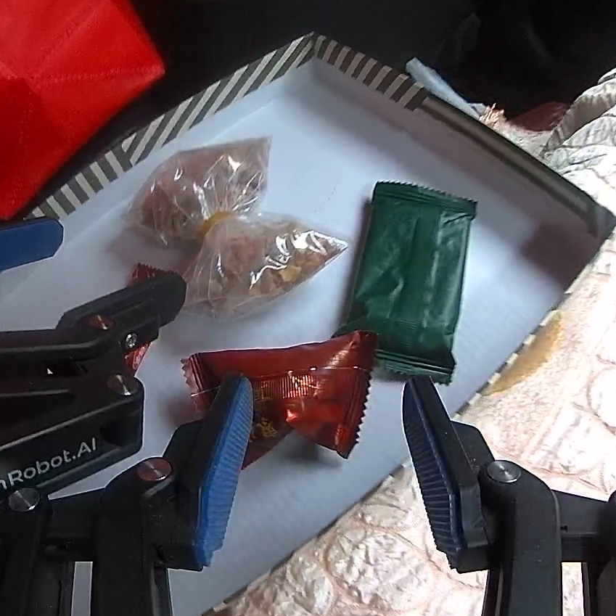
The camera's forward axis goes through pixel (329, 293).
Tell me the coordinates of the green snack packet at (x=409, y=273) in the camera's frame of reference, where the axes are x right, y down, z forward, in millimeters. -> (37, -3, 192)
